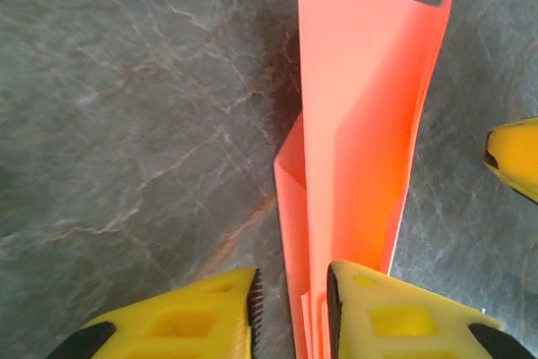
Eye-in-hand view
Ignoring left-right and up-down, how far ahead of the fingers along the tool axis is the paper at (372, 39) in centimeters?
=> Roughly 8.0cm.
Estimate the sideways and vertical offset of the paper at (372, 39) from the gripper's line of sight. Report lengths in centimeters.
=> The offset is 3.0cm to the right and 4.2cm up.
